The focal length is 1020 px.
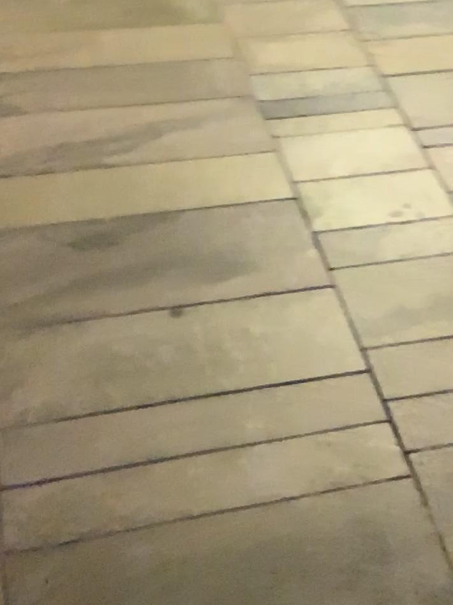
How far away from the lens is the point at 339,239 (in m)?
1.92

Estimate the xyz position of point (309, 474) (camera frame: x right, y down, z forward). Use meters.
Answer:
(0.13, 0.26, 1.54)

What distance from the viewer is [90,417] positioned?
1.60 meters

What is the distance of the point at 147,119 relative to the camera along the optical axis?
2.16 metres

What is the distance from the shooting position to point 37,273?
5.98ft

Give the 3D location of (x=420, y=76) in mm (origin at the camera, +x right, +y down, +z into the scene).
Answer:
(447, -520, 2330)

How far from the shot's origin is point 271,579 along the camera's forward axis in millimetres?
1416

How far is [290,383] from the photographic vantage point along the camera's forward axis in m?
1.66

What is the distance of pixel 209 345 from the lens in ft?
5.63

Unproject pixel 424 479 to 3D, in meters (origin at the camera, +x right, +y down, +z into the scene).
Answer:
(0.30, 0.27, 1.54)

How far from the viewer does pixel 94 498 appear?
59.0 inches

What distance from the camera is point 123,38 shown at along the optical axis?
2381 millimetres
